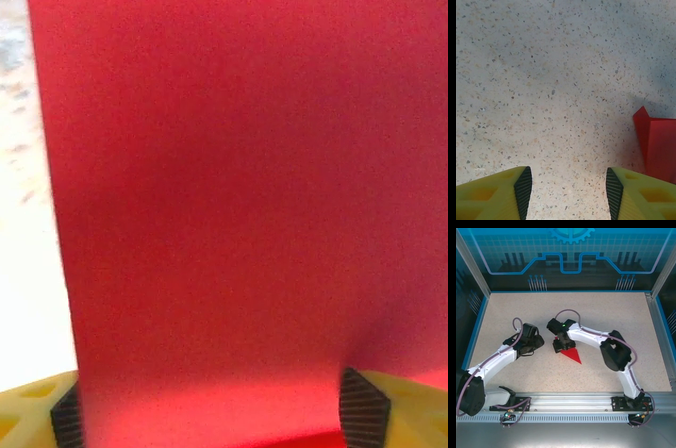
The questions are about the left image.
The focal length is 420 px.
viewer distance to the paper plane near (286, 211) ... 9 cm
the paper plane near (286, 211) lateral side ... right
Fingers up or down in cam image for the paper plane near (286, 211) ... up
